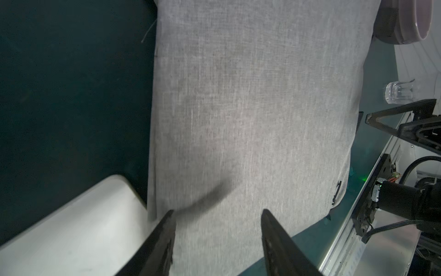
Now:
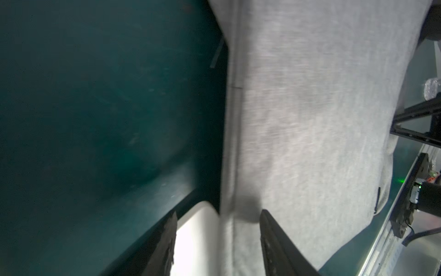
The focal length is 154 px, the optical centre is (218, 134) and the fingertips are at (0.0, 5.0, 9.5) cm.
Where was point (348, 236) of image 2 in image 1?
[299, 223]
